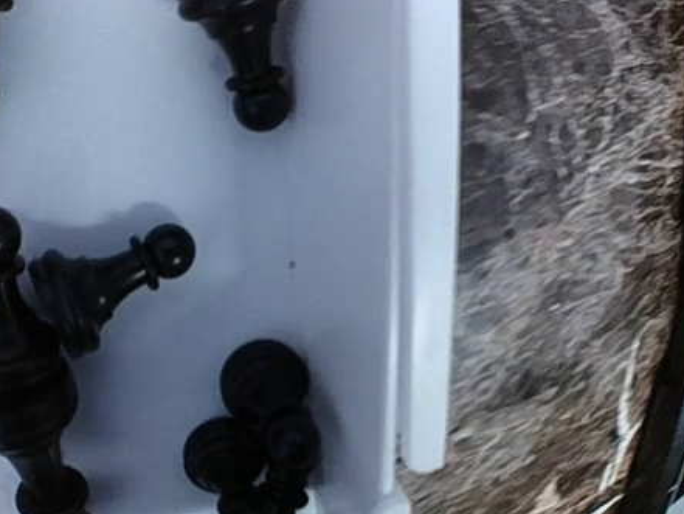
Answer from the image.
In this image, which is closer: pixel (x=653, y=336) or pixel (x=306, y=284)? Reply in plain English.
Of pixel (x=653, y=336) and pixel (x=306, y=284), the lower depth value goes to pixel (x=306, y=284).
how far is it pixel (x=141, y=73) to pixel (x=438, y=215)
Answer in inches. Reply in plain English.
The segment joining pixel (x=141, y=73) and pixel (x=438, y=215) has a length of 2.0 in.
From where the camera is, is pixel (x=551, y=179) the more distant one compared to pixel (x=438, y=215)? (yes/no)
Yes
Pixel (x=487, y=6) from pixel (x=306, y=284), distance in inches? Reply in plain English.
A string stretched from pixel (x=487, y=6) to pixel (x=306, y=284) would measure 2.5 in.
How far away from the viewer does pixel (x=141, y=73) sit in inches? Reply in plain English.
In this image, the depth of pixel (x=141, y=73) is roughly 2.9 in.
What is the distance between the camera and pixel (x=487, y=6) in inches? Reply in plain English.
Pixel (x=487, y=6) is at a depth of 3.7 in.
What's the camera depth reading for pixel (x=131, y=67) in inches? Reply in plain English.
Pixel (x=131, y=67) has a depth from the camera of 2.9 in.
